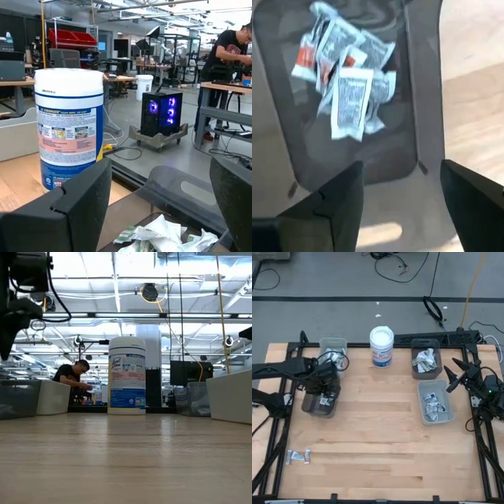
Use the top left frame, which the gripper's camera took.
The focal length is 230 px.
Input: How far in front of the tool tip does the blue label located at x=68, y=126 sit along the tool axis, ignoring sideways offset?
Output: 22.9 centimeters
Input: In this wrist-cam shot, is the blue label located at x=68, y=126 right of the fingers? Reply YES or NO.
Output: NO
